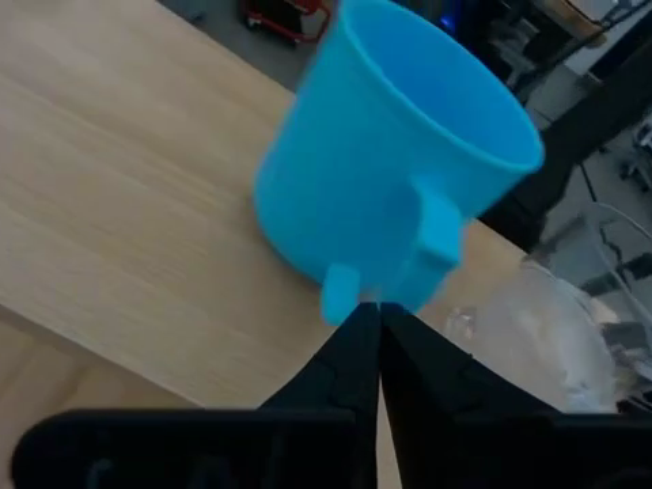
Left or right: which way must the jaws travel to line up with the handle at x=436, y=256? Tell me briefly.
Measured against the claw, the handle at x=436, y=256 lies right.

How far away along the pointing direction is the blue mug from the gripper fingertips? Use a full sentence.
The gripper's remaining advance to be level with the blue mug is 3.2 centimetres.

Tell me whether the blue mug is above or below the gripper axis in the wrist view, and how far. Use a full sentence.
Relative to where the jaws point in the wrist view, the blue mug is 4.0 centimetres up.

What forward distance along the gripper's axis separates the fingertips from the handle at x=436, y=256? Use a full sentence.
Depth-wise, along the approach, the handle at x=436, y=256 lies in front of the fingers by 1.1 centimetres.

